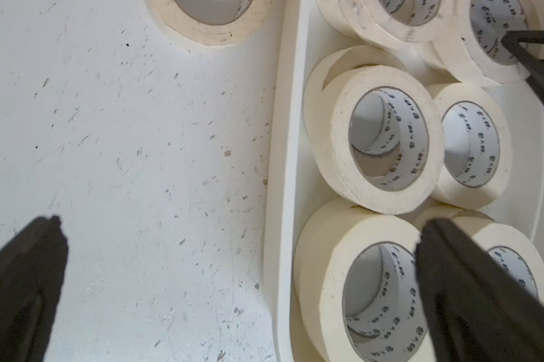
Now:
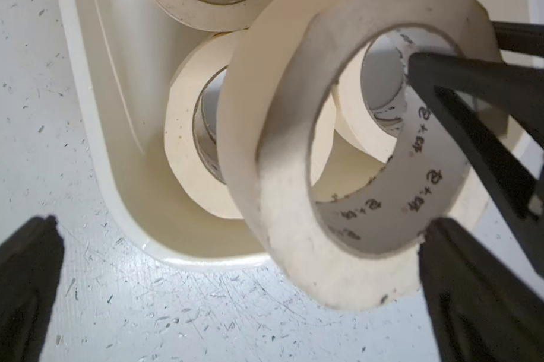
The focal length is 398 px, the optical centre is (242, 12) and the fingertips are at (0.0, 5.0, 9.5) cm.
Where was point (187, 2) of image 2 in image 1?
[358, 179]
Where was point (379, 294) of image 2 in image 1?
out of view
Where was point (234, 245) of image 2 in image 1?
out of view
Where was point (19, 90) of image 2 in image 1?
[176, 199]
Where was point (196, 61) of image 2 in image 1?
[357, 231]
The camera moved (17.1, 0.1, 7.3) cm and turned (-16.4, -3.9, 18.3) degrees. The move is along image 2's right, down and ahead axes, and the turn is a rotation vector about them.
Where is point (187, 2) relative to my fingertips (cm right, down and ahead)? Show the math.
Same point in image 1: (358, 179)
Lens distortion: small
Corrected for the turn = (358, 179) rotated by (16.4, 3.9, -18.3) degrees = (407, 14)
Shift in x = 407 - 187 = 220 px
Pixels from centre = 407 - 242 = 165 px
Depth = (focal length × move right - pixels from centre × move ahead) / shift = (398 × 17.1 - 165 × 7.3) / 220 = (6805.8 - 1204.5) / 220 = 5601.3 / 220 = 25.5 cm
Right of the camera = (x - centre x) × depth / focal length = (187 - 242) × 25.5 / 398 = -3.5 cm
Down from the camera = (y - centre y) × depth / focal length = (2 - 12) × 25.5 / 398 = -0.6 cm
Offset = (right, down, depth) - fingertips = (-3.5, -0.6, 25.5) - (0.0, 5.0, 9.5) = (-3.5, -5.6, 16.0) cm
Between the fingers? no
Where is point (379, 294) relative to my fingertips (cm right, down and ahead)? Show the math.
Same point in image 1: out of view, so can't triangulate
Estimated depth ≈ 15.3 cm
Right of the camera ≈ 5.3 cm
Down from the camera ≈ 10.2 cm
Offset = (right, down, depth) - fingertips = (5.3, 10.2, 15.3) - (0.0, 5.0, 9.5) = (5.3, 5.2, 5.8) cm
Between the fingers? no
